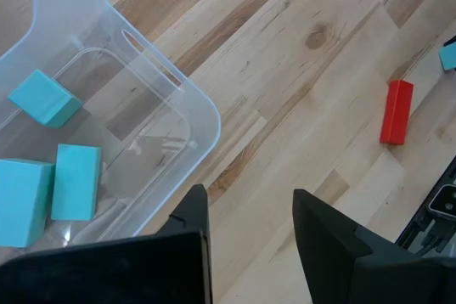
Q: Which side of the image centre has room free of the red block at pixel [402, 88], left or right? Return JSON.
A: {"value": "left"}
Q: If someone said the blue bar block at pixel [19, 198] is nearer the camera than the red block at pixel [402, 88], would they be right or wrong? Return JSON.
A: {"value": "right"}
Q: With the camera turning leftward, would whatever is at the centre of the current view leave the shot later or earlier than the red block at pixel [402, 88]? Return JSON.
A: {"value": "later"}
Q: Which of the red block at pixel [402, 88] or the blue bar block at pixel [19, 198] has the larger y coordinate if y increases upward in the image? Return JSON.
A: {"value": "the red block"}
